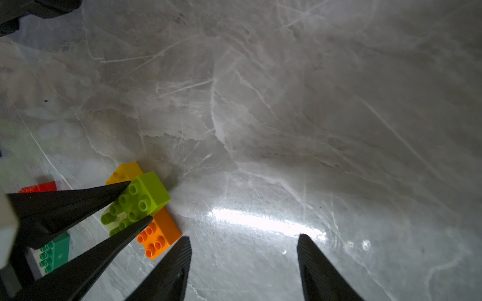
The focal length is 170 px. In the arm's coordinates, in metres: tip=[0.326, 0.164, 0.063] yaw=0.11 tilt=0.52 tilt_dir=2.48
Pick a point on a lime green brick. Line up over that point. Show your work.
Lime green brick: pixel (144, 197)
Going straight down, the gripper lands at: (264, 206)
Offset right in the image ~ -0.106 m
Offset up in the image ~ 0.002 m
Image right, in the arm's axes = (cos(yaw), sin(yaw)) = (cos(0.11), sin(0.11)) = (0.994, 0.110)
Image up, in the arm's axes = (-sin(yaw), cos(yaw)) = (-0.110, 0.994)
Move = offset right * image right + offset up * image up = -0.106 * (0.994, 0.110) + 0.002 * (-0.110, 0.994) = (-0.106, -0.010) m
Target = tip + move = (0.326, 0.164) + (-0.106, -0.010) = (0.220, 0.154) m
Distance to move = sqrt((-0.106)**2 + (-0.010)**2) = 0.106 m
Lined up before the move (within 0.02 m)? 0.106 >= 0.02, so no
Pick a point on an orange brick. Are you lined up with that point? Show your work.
Orange brick: pixel (161, 233)
Going straight down, the gripper lands at: (264, 206)
Offset right in the image ~ -0.101 m
Offset up in the image ~ -0.037 m
Image right, in the arm's axes = (cos(yaw), sin(yaw)) = (cos(0.11), sin(0.11)) = (0.994, 0.110)
Image up, in the arm's axes = (-sin(yaw), cos(yaw)) = (-0.110, 0.994)
Move = offset right * image right + offset up * image up = -0.101 * (0.994, 0.110) + (-0.037) * (-0.110, 0.994) = (-0.096, -0.048) m
Target = tip + move = (0.326, 0.164) + (-0.096, -0.048) = (0.230, 0.116) m
Distance to move = sqrt((-0.096)**2 + (-0.048)**2) = 0.107 m
Lined up (within 0.02 m)? 0.107 >= 0.02, so no
